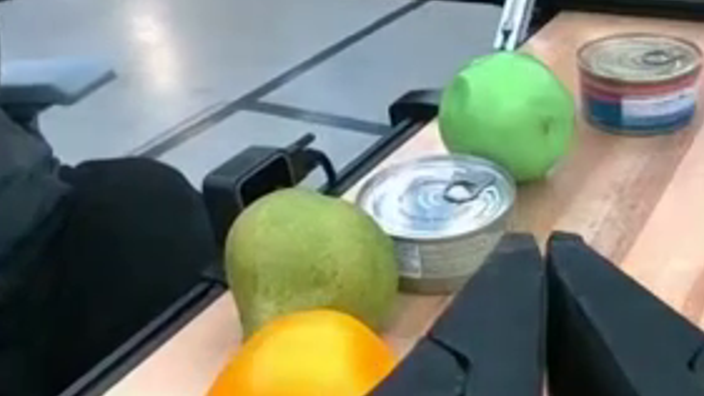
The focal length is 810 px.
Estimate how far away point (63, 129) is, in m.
2.529
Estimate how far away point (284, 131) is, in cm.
242.0
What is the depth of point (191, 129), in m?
2.450
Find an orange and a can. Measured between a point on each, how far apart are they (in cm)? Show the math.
Orange: at (311, 362), depth ≈ 27.7 cm
Can: at (640, 71), depth ≈ 54.1 cm
Difference in the image plane ≈ 20.8 cm
Depth difference = 54.1 − 27.7 = 26.4 cm
Distance = √(difference in the image plane² + depth difference²) = √(20.8² + 26.4²) = 33.6 cm
